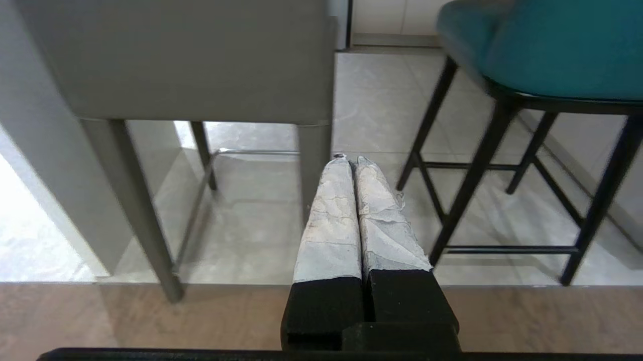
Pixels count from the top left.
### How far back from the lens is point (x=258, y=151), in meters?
1.269

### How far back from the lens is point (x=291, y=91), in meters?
0.434

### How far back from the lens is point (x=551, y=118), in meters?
0.907

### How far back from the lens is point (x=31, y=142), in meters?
0.620

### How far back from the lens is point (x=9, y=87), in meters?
0.574

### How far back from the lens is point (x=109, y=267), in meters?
0.857

